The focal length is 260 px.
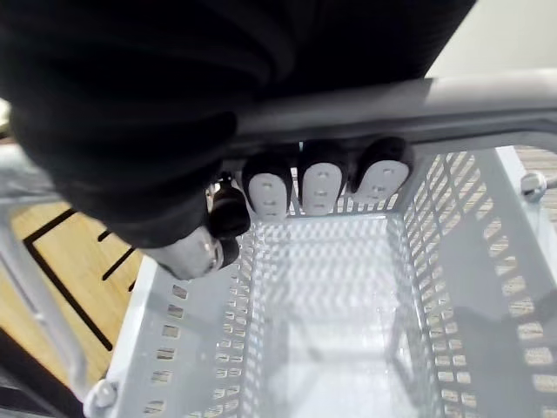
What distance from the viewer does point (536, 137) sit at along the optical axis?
80mm

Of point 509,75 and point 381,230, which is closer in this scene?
point 509,75

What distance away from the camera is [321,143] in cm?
7.8

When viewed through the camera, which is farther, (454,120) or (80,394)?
(80,394)

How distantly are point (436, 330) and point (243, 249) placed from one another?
0.766ft

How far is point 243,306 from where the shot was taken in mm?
330

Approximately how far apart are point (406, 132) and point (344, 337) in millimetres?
300

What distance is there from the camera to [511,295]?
0.531 ft

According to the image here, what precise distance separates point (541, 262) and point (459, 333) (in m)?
0.11

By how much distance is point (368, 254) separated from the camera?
35.1cm

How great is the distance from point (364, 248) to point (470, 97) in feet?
1.00

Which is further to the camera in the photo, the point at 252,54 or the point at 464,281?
the point at 464,281

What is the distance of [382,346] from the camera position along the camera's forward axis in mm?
308

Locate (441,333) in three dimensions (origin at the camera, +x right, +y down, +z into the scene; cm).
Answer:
(16.8, 11.3, 26.1)

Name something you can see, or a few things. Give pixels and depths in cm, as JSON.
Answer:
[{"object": "handle", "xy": [452, 97], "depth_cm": 6.9}]

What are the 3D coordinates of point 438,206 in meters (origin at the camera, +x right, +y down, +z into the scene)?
(0.165, -0.013, 0.263)

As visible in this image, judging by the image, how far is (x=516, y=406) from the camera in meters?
0.15

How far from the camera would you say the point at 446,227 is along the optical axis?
24.2 cm
